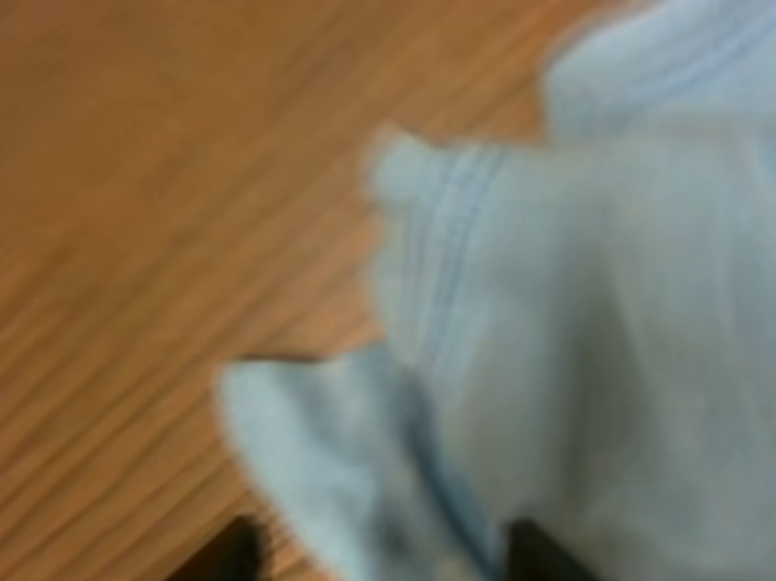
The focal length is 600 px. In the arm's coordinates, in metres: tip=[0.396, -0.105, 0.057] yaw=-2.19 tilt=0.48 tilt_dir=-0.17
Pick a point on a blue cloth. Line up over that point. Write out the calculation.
Blue cloth: at (666, 375)
Going straight down, the gripper lands at: (435, 461)
Offset right in the picture ≈ 0.056 m
Offset up in the picture ≈ 0.024 m
Picture right, in the arm's axes = (cos(yaw), sin(yaw)) = (cos(-2.19), sin(-2.19)) = (-0.580, -0.814)
Picture up, in the arm's axes = (-sin(yaw), cos(yaw)) = (0.814, -0.580)
Move = offset right × picture right + offset up × picture up = 0.056 × (-0.580, -0.814) + 0.024 × (0.814, -0.580) = (-0.013, -0.060) m
Target = tip + move = (0.396, -0.105) + (-0.013, -0.060) = (0.383, -0.165) m
Distance to move = √((-0.013)² + (-0.060)²) = 0.061 m
Lined up already (within 0.02 m)? 0.061 ≥ 0.02, so no
